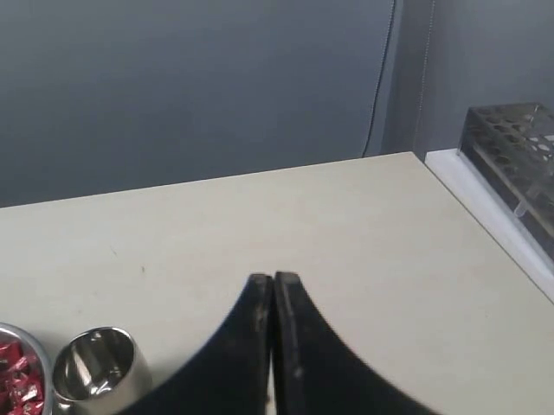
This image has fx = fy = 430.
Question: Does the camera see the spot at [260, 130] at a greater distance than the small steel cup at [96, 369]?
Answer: yes

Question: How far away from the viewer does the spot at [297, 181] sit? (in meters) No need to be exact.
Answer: 0.68 m

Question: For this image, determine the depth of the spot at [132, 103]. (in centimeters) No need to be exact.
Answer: 87 cm

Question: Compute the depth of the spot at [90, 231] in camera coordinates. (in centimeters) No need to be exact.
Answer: 59 cm

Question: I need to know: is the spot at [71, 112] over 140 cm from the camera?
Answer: no

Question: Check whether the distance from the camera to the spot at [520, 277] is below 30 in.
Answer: yes

